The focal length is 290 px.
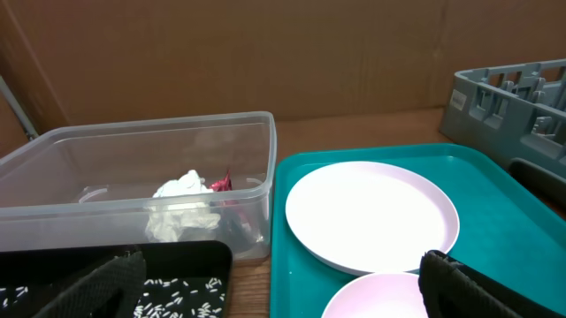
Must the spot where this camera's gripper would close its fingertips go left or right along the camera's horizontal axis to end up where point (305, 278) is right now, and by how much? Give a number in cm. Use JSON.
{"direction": "right", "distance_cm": 2.2}

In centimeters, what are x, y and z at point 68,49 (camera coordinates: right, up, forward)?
(-43.2, 22.3, 57.0)

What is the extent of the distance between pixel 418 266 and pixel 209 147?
11.90 inches

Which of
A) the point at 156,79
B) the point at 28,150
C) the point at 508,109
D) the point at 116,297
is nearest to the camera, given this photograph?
the point at 116,297

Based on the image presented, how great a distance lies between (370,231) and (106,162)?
1.257 ft

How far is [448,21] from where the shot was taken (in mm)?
528

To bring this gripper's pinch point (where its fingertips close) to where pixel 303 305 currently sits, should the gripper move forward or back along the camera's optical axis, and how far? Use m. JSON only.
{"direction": "forward", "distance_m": 0.158}

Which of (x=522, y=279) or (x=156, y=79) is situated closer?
(x=522, y=279)

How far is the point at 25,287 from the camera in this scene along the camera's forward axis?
0.290 metres

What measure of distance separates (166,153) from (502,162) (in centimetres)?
48.7

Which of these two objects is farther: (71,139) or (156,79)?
(156,79)

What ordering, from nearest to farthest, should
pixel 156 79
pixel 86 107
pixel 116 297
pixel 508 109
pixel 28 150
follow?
pixel 116 297, pixel 28 150, pixel 508 109, pixel 156 79, pixel 86 107

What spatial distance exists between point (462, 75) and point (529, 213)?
270 mm

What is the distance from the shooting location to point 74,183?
42.5cm

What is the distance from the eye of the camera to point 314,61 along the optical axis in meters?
0.562

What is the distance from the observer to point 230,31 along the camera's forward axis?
0.536 metres

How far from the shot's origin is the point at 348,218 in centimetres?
33.6

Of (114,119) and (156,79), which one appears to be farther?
(114,119)

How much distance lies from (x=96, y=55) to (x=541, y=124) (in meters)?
0.750

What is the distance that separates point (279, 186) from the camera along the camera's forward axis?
398 mm

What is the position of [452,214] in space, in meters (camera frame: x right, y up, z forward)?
(0.180, -0.058, 0.306)

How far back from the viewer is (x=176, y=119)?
40.4cm

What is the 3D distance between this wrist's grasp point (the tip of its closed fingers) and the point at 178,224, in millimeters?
191

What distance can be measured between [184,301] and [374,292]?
0.170m

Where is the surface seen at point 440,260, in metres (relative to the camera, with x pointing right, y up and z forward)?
(0.047, -0.030, 0.085)

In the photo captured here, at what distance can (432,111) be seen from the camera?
600mm

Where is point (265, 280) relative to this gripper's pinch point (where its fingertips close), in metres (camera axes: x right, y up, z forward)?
(-0.017, -0.084, 0.185)
